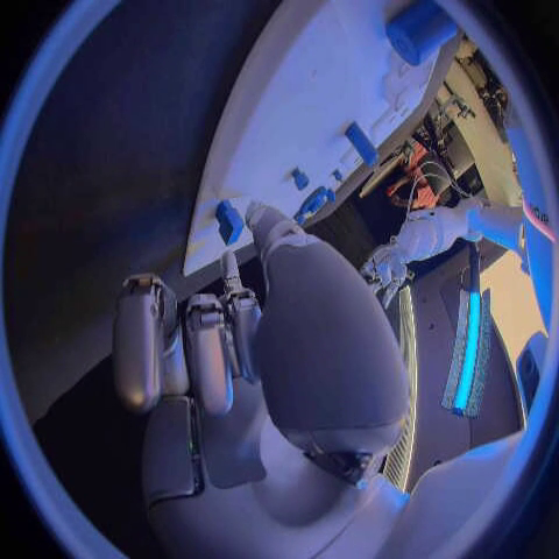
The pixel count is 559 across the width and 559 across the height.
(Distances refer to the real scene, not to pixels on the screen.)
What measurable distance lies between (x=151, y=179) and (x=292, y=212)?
248 mm

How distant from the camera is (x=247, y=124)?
2.54 inches

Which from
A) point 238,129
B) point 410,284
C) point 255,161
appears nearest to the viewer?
point 238,129

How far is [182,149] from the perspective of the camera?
0.228ft

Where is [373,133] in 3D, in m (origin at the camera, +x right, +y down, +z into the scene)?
(0.157, -0.189, 0.181)

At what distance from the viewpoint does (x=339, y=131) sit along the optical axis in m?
0.117

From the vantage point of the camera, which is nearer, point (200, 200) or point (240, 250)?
point (200, 200)

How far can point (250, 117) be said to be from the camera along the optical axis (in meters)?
0.062

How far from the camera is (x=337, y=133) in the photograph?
0.390ft

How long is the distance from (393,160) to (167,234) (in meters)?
1.777

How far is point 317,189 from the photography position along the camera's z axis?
0.262 m

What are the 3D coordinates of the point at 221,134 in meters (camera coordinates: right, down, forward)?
(-0.031, -0.067, 0.073)

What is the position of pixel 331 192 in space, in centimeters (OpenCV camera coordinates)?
(12.6, -15.8, 32.3)

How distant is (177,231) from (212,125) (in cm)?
7.9

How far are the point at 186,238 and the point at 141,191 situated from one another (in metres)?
0.070

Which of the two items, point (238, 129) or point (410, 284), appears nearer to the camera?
point (238, 129)

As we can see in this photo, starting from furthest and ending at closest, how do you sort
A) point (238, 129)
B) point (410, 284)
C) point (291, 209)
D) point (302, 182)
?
point (410, 284), point (291, 209), point (302, 182), point (238, 129)

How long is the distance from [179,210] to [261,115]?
0.269ft

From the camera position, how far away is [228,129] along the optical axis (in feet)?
0.229

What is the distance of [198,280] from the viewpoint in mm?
233

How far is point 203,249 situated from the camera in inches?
6.48

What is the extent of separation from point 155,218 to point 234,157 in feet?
0.221

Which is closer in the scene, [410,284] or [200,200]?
[200,200]
